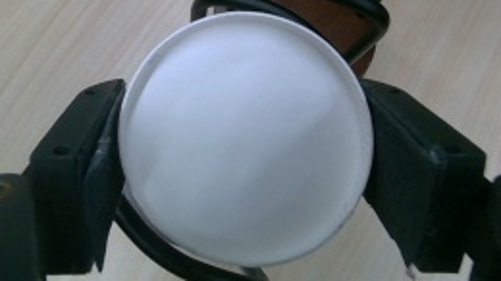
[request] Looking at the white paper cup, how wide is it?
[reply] about 51 millimetres
